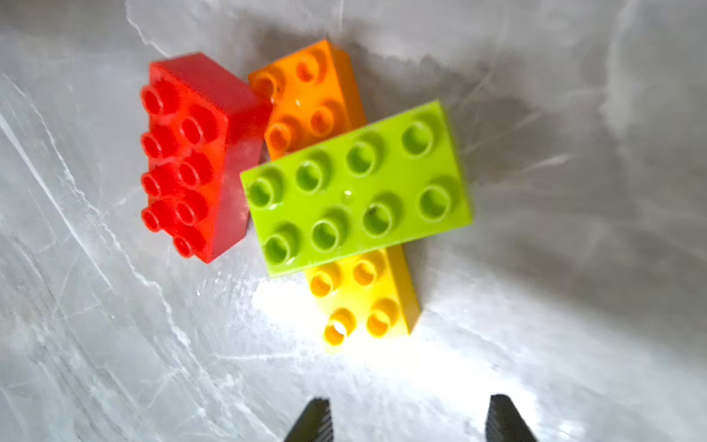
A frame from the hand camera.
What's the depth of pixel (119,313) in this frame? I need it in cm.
about 20.8 cm

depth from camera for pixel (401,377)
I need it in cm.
about 16.1 cm

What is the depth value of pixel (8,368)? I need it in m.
about 0.242 m

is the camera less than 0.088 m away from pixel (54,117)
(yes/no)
no

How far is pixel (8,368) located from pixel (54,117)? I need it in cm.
about 13.1 cm

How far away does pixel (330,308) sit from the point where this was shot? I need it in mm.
about 145 mm

